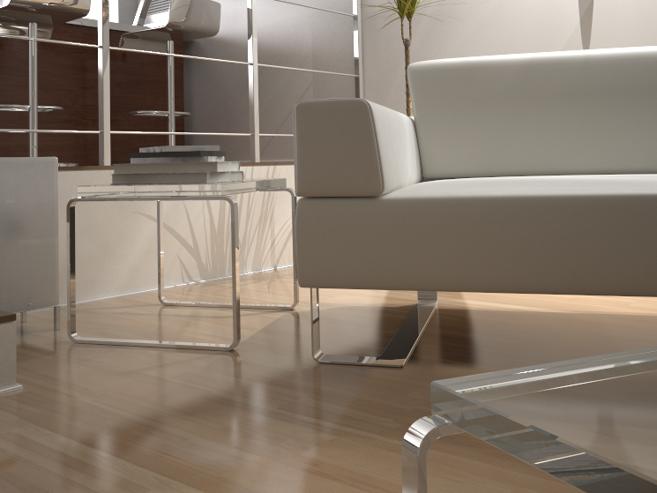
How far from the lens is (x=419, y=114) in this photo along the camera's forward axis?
215cm

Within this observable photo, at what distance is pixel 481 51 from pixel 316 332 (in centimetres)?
200

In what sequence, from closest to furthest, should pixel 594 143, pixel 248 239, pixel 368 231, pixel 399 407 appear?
pixel 399 407
pixel 368 231
pixel 594 143
pixel 248 239

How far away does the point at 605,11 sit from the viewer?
9.92ft

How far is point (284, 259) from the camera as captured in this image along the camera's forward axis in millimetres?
3361

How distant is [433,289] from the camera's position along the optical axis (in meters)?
1.57

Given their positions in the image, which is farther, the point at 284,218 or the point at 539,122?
the point at 284,218

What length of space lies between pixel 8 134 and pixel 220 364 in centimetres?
242

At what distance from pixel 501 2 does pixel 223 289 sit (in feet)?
5.64

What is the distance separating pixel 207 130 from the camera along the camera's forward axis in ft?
14.8

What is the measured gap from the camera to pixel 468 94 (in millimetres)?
2128

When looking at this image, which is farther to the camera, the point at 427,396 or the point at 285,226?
the point at 285,226

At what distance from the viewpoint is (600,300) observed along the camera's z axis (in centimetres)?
251

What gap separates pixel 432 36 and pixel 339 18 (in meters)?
0.57

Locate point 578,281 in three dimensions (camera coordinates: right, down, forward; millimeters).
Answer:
(464, 61, 1500)

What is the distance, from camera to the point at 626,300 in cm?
251

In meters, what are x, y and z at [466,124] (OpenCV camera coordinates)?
(0.38, -0.33, 2.12)

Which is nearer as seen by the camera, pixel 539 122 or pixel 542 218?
pixel 542 218

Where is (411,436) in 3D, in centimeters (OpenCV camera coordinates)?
(7, 16, 71)

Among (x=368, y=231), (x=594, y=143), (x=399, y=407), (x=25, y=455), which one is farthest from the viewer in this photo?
(x=594, y=143)

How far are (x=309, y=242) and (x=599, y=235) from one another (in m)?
0.56

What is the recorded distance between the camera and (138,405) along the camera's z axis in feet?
4.91

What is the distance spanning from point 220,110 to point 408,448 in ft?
12.8
